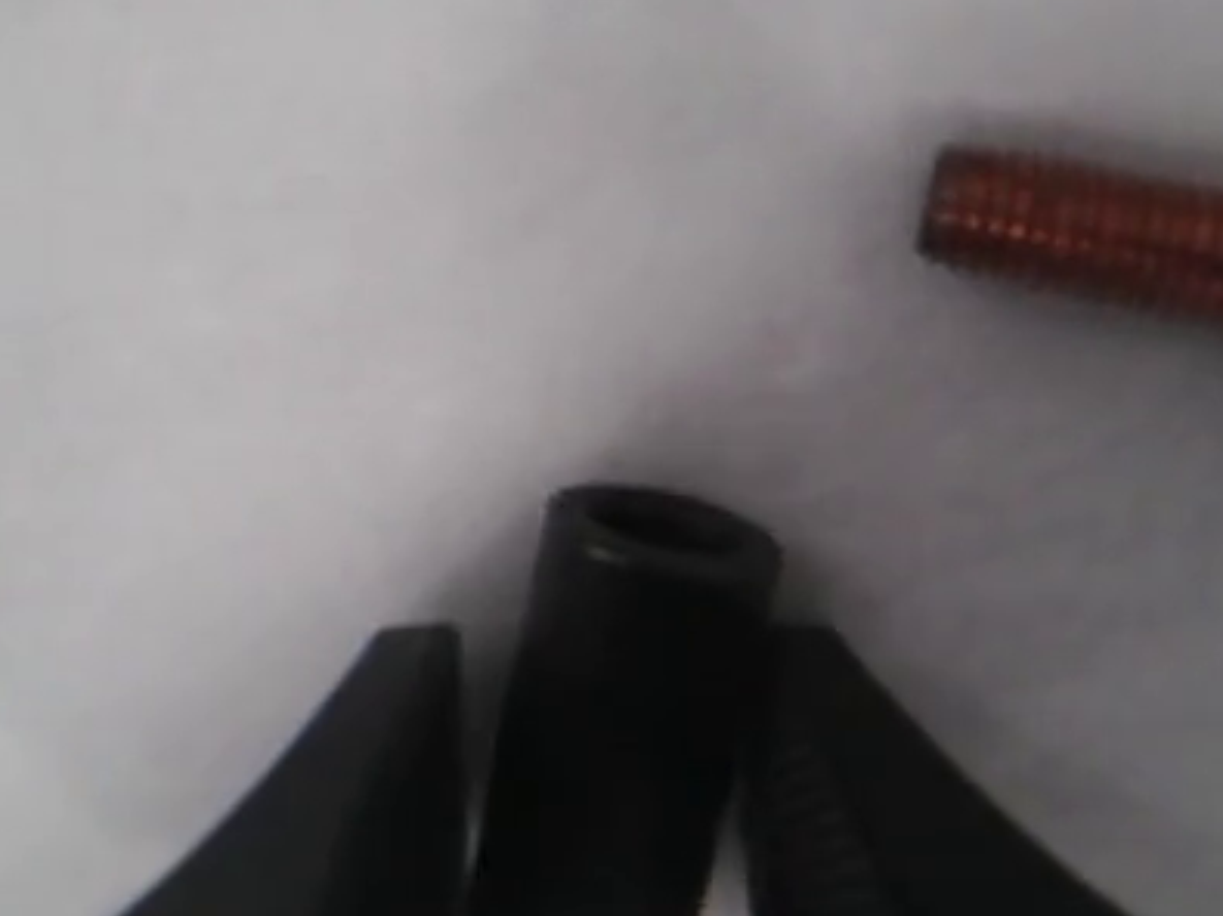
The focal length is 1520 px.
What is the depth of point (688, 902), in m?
0.111
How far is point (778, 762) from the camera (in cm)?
10.3
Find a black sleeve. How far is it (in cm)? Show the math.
Location: (626, 815)
Opposite edges: (500, 721), (732, 774)
Apparent size = sqrt((732 - 500)^2 + (774 - 721)^2) = 238 px
True size ≈ 1.7 cm
Depth = focal length * true size / apparent size = 1520 * 1.7 / 238 = 10.9 cm
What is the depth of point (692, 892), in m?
0.111
